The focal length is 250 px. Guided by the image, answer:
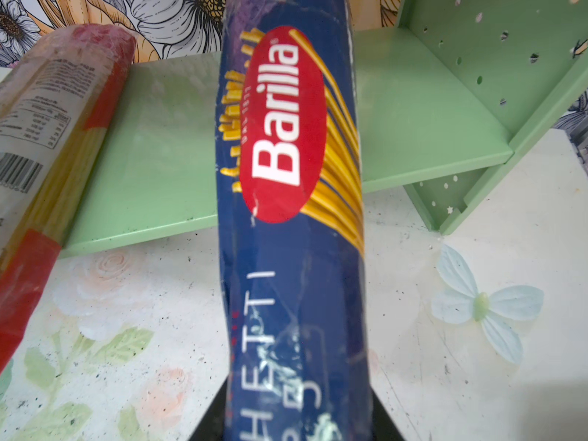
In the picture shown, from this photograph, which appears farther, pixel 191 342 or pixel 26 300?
pixel 191 342

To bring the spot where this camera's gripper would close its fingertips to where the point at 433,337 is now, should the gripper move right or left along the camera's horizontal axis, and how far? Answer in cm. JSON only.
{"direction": "right", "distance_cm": 13.4}

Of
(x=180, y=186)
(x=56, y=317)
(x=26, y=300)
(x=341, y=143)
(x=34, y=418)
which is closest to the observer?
(x=341, y=143)

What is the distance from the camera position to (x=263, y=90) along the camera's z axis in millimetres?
80

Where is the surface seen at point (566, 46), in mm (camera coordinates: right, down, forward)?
(162, -97, 152)

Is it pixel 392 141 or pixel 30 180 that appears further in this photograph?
pixel 392 141

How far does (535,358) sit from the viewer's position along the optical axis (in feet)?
0.72

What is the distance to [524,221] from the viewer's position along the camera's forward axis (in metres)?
0.30

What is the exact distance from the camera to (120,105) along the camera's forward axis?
219 mm

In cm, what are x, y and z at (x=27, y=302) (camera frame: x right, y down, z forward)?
(-13.6, 3.9, 12.4)

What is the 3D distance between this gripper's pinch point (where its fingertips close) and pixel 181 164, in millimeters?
152

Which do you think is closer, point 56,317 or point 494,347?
point 494,347

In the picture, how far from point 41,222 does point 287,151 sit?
15.1 centimetres

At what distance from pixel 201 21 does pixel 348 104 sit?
0.43 m

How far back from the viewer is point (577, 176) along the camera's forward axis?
1.086ft

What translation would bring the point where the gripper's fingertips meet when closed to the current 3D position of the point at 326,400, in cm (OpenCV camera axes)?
(0.7, -2.1, -4.3)

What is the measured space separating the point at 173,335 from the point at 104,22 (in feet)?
1.64

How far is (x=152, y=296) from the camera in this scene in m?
0.26

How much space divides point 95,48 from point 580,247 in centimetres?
52.0

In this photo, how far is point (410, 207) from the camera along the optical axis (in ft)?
1.02

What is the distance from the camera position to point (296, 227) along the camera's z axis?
65mm

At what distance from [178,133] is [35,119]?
79 mm

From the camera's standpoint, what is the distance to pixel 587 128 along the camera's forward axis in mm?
387

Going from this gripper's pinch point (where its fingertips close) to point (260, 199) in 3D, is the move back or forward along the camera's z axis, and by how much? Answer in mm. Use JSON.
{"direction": "back", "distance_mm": 23}

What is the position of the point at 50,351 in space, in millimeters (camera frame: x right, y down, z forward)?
(-236, 118, 234)

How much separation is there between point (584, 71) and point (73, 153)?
0.988 feet

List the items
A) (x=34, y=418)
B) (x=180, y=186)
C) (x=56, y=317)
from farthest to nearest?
(x=56, y=317)
(x=34, y=418)
(x=180, y=186)
